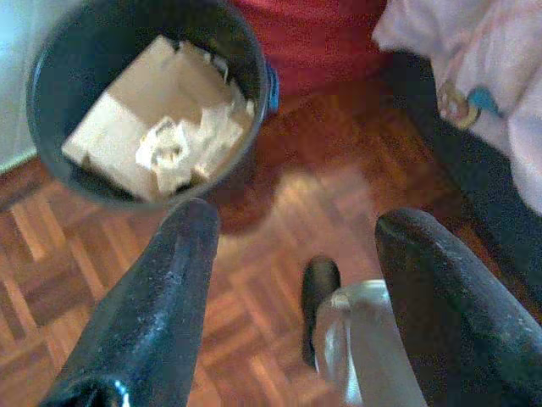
Input: How much further from the camera does the surface at (352, 137) appear to be than the surface at (505, 30)? Use a full sentence.
Output: The surface at (352, 137) is more remote from the camera than the surface at (505, 30) by 343 mm.
Input: Which object lies further away from the lens, the surface at (529, 55) or the bin at (51, 51)? Use a full sentence.
Output: Of the surface at (529, 55) and the bin at (51, 51), the one farther from the camera is the bin at (51, 51).
Input: How far off is the surface at (522, 52) from whoever took this picture? Use a full sentence.
Output: The surface at (522, 52) sits 333 mm from the camera.
